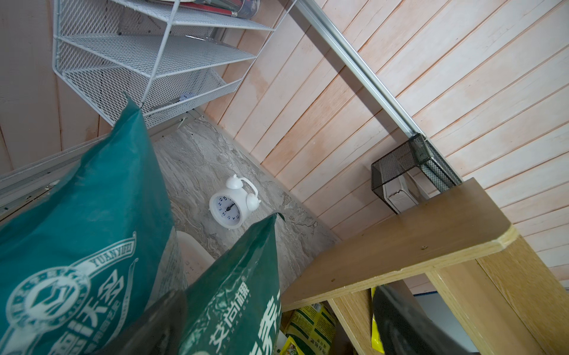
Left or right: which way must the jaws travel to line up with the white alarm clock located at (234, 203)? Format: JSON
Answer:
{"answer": "left"}
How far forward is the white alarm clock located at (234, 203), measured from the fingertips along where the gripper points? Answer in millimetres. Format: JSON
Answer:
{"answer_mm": 291}
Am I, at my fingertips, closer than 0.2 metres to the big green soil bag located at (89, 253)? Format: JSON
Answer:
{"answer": true}
